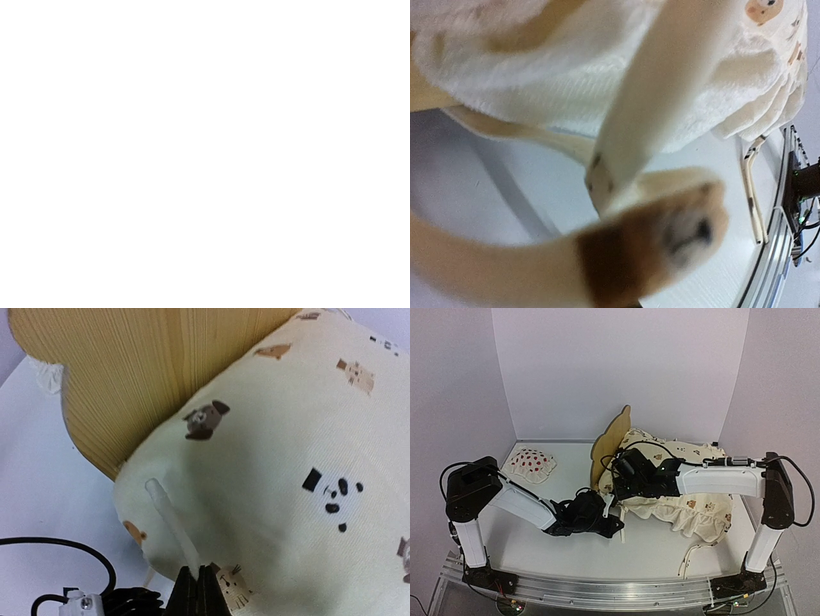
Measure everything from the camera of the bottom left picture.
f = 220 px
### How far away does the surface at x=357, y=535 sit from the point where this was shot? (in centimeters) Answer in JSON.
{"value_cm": 8.1}

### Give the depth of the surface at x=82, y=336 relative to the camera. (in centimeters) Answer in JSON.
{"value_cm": 7.6}

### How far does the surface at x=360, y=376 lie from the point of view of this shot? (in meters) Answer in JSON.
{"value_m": 0.120}

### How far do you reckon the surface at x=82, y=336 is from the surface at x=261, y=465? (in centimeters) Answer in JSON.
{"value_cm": 10.3}

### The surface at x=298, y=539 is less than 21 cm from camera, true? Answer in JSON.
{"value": true}

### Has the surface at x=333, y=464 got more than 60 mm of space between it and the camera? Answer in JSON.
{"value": true}

